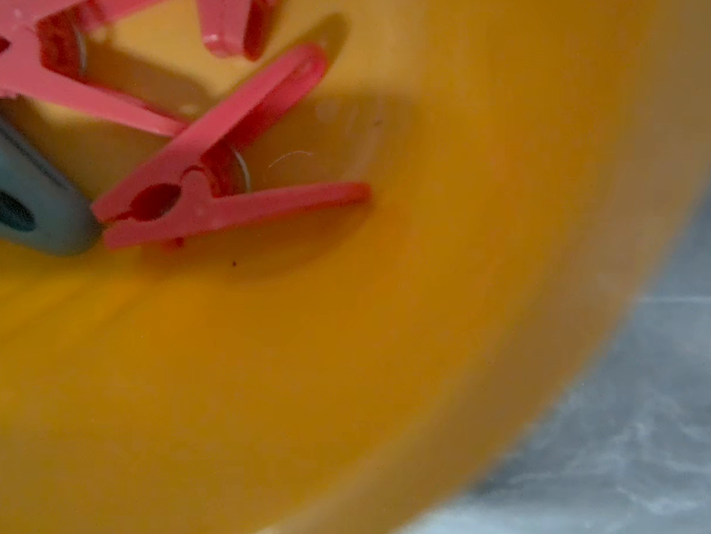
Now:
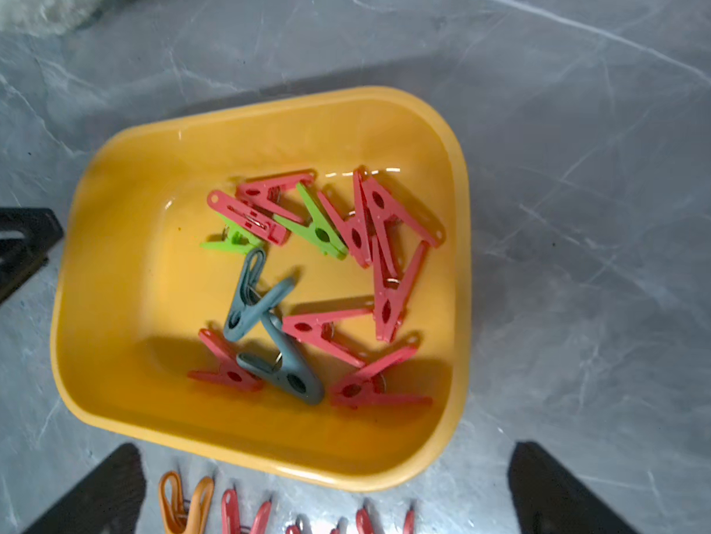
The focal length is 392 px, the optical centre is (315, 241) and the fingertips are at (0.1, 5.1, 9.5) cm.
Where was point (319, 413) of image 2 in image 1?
[92, 272]
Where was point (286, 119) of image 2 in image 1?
out of view
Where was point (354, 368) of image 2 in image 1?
[156, 141]
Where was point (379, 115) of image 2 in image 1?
out of view
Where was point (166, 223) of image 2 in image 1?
out of view
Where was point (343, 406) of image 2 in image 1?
[148, 245]
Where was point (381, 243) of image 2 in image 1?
out of view
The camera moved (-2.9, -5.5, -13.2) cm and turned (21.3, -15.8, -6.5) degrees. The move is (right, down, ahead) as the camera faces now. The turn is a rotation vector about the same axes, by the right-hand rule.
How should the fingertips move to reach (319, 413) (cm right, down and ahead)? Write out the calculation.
Same point in image 1: (92, 272)
Lens distortion: small
Corrected for the turn = (92, 272) rotated by (-21.3, 15.8, 6.5) degrees = (196, 398)
Parallax in x = 196 - 319 = -123 px
Pixels from centre = 196 - 315 = -119 px
Depth = (focal length × move right - pixels from centre × move ahead) / parallax = (392 × (-2.9) - (-119) × (-13.2)) / (-123) = (-1136.8 - 1570.8) / (-123) = -2707.6 / (-123) = 22.0 cm
Right of the camera ≈ 0.2 cm
Down from the camera ≈ 9.0 cm
Offset = (right, down, depth) - fingertips = (0.2, 9.0, 22.0) - (0.1, 5.1, 9.5) = (0.1, 3.9, 12.5) cm
Would the fingertips close on that exact spot? no
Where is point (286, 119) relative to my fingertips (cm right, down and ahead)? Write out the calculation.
Same point in image 1: out of view, so can't triangulate
Estimated depth ≈ 20.7 cm
Right of the camera ≈ -1.6 cm
Down from the camera ≈ -6.0 cm
Offset = (right, down, depth) - fingertips = (-1.6, -6.0, 20.7) - (0.1, 5.1, 9.5) = (-1.7, -11.1, 11.2) cm
Would the fingertips close on that exact spot? no
